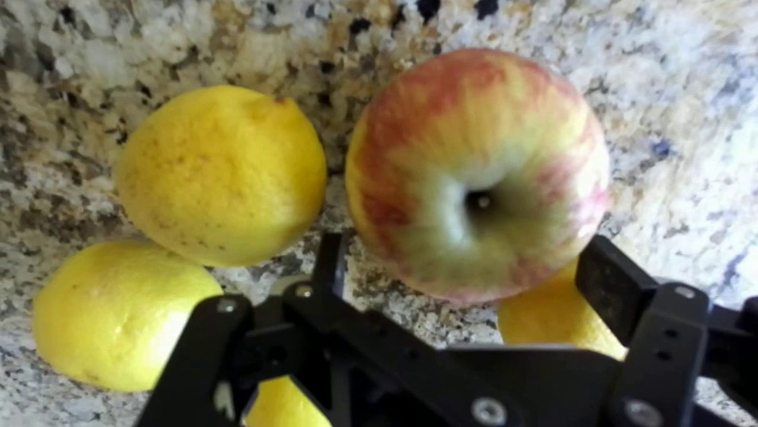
Confirm or deny: the apple is wider than 38 mm.
Options: Yes | No
-> Yes
